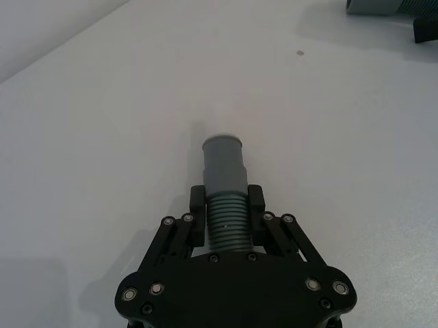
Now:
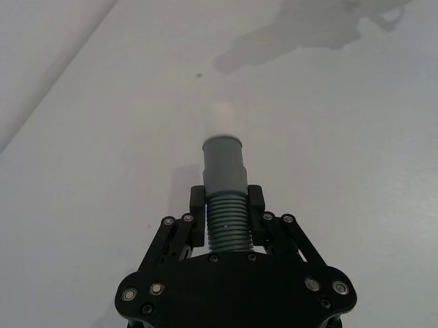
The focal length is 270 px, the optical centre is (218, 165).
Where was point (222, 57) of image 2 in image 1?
[342, 42]
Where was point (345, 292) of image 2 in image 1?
on the gripper
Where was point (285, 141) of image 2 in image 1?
[403, 169]
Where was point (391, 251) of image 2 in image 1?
out of view
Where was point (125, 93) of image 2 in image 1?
[216, 43]
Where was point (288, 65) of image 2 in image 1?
[422, 78]
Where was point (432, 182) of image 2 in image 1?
out of view
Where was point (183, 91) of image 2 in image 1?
[286, 65]
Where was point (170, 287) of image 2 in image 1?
on the gripper
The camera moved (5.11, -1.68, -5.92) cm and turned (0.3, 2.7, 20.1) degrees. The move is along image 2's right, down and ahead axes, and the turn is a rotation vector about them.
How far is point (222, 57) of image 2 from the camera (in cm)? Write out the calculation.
In image 1: (342, 42)
Lens distortion: small
Without the rotation = (342, 42) rotated by (-0.3, -2.7, -20.1) degrees = (279, 13)
Disparity in x = 279 - 222 = 57 px
Pixels from centre = 279 - 218 = 61 px
Depth = (focal length * move right - pixels from centre * move ahead) / disparity = (270 * 5.11 - 61 * (-5.92)) / 57 = (1379.7 - (-361.12)) / 57 = 1740.82 / 57 = 30.5 cm
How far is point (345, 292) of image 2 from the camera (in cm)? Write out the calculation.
In image 1: it moves with the camera, so can't triangulate
Depth by eye ~ 9.4 cm
